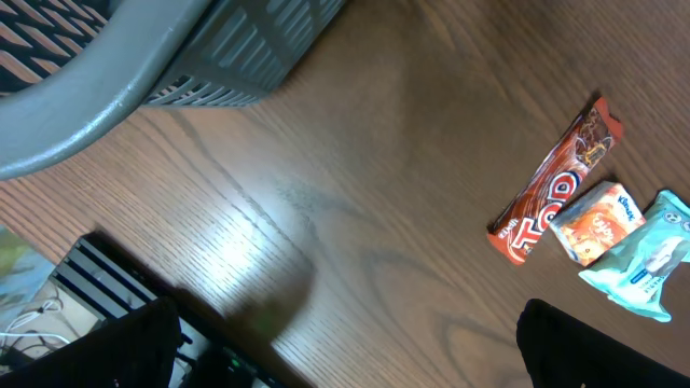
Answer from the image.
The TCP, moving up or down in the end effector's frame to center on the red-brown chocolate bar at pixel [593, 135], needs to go 0.024 metres down.
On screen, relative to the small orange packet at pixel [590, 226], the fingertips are lower.
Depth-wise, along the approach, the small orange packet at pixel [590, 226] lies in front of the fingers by 0.217 metres.
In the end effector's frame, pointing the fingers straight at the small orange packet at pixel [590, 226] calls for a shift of 0.234 metres to the right and 0.103 metres down.
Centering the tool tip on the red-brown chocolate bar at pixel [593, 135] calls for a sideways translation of 0.238 metres to the right.
